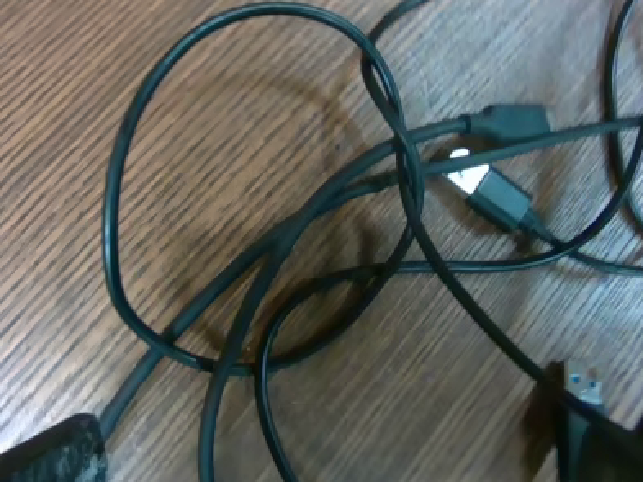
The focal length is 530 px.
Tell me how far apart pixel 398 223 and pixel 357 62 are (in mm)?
52

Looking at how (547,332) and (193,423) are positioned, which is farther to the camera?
(547,332)

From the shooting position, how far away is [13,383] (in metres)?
0.140

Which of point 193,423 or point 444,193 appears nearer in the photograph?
point 193,423

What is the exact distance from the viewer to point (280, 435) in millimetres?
149

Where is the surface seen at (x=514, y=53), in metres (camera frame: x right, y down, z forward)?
(0.065, -0.063, 0.176)

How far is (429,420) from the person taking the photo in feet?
0.513

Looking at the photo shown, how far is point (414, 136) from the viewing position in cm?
16.1

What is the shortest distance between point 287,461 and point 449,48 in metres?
0.137

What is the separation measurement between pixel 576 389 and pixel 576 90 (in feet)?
0.329

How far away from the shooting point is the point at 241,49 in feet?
0.527

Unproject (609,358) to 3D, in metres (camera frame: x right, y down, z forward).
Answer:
(0.095, 0.039, 0.169)

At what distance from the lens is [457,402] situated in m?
0.158

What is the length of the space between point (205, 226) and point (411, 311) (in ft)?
0.215

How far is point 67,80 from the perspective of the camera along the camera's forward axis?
0.151 meters

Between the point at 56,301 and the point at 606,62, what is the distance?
0.191m

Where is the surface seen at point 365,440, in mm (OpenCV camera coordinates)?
(13, 58, 152)

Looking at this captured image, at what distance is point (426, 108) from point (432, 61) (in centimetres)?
1.6

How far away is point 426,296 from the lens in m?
0.161

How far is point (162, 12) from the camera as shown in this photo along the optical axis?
15.8 centimetres

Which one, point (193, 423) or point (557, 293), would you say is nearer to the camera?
point (193, 423)
